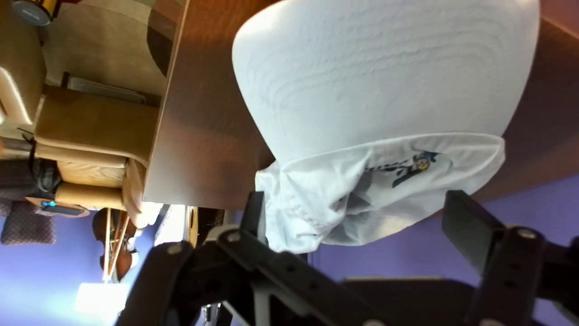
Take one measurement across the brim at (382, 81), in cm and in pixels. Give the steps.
True size ≈ 14.6 cm
Opposite edges: (237, 81), (525, 81)
Size in the image = 525 − 237 = 288 px
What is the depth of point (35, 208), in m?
3.566
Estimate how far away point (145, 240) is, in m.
4.602
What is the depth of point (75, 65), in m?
2.224
